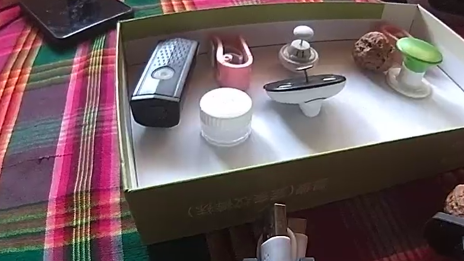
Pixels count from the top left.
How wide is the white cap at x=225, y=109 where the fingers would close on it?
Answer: Around 2.5cm across.
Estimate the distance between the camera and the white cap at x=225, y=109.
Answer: The white cap at x=225, y=109 sits about 17.8cm away.
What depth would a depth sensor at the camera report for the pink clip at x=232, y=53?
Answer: Close to 22.7cm.
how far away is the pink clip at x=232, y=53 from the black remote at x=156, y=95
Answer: It's about 7.3cm.
